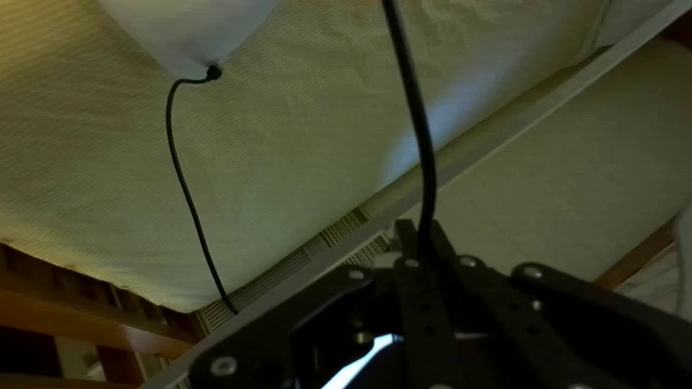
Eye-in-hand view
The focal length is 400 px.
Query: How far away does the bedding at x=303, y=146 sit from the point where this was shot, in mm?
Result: I'd estimate 916 millimetres.
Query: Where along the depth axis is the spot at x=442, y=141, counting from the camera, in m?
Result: Approximately 1.266 metres.
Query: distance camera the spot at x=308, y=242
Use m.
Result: About 1.321 metres.
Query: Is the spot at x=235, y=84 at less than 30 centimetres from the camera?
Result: no
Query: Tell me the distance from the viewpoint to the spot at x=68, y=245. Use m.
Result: Maybe 0.683 metres.
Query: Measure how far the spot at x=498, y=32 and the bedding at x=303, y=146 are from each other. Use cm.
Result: Estimated: 57.9 centimetres.
